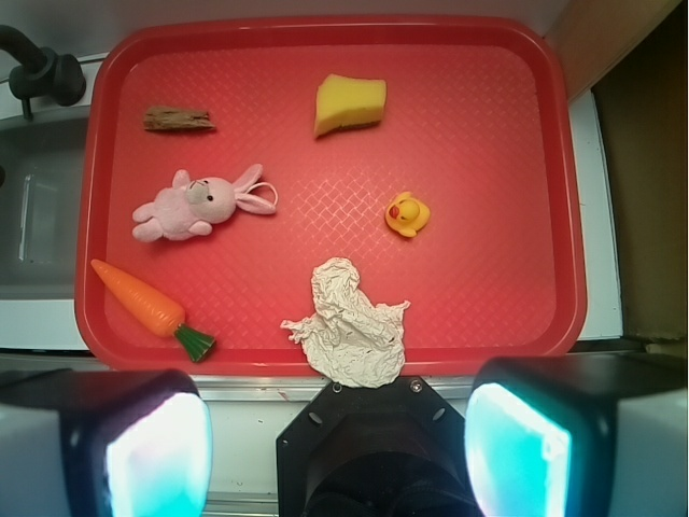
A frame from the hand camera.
Operator: In this picture, how far from the camera is the spot at <46, 63> in millimeters? Roughly is fine. Just the number.
Robot: 306
Operator: Estimate the camera's range to the red plastic tray located at <549, 194>. (Unit: millimeters) Roughly is fine. Just the number.
Robot: 305
Operator: Give me the depth of the spot at <92, 149>. (Unit: millimeters) Roughly is fine. Just the number.
Robot: 311
Operator: What depth does the camera see the spot at <426, 218> at in millimeters? Roughly is fine. Just the number.
Robot: 291
Operator: farther from camera: the spot at <439, 415> or the spot at <79, 154>?
Robot: spot at <79, 154>
Operator: What is the direct line distance between the red plastic tray located at <549, 194> and the spot at <439, 415> in millimeters? Roughly is fine. Just the number.
Robot: 213
Operator: What's the distance from my viewpoint to the spot at <271, 449> in millimeters? Roughly is fine. Just the number.
Robot: 291
